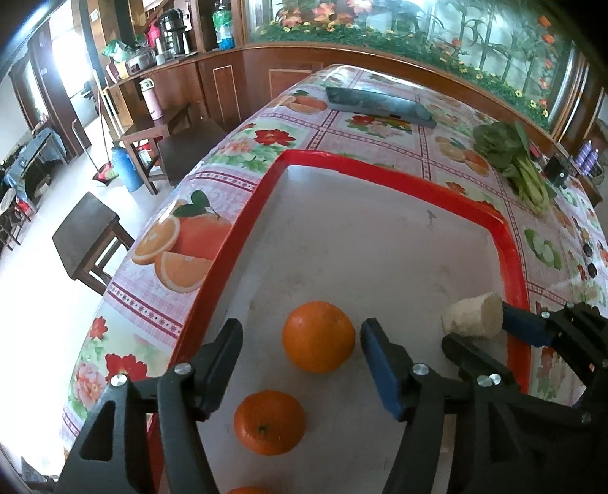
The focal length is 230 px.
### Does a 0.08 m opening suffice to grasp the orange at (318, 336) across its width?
yep

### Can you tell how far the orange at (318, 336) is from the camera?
9.8 cm

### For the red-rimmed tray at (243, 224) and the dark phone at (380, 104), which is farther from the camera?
the dark phone

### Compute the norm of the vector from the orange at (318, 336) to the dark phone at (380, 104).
32.3 cm

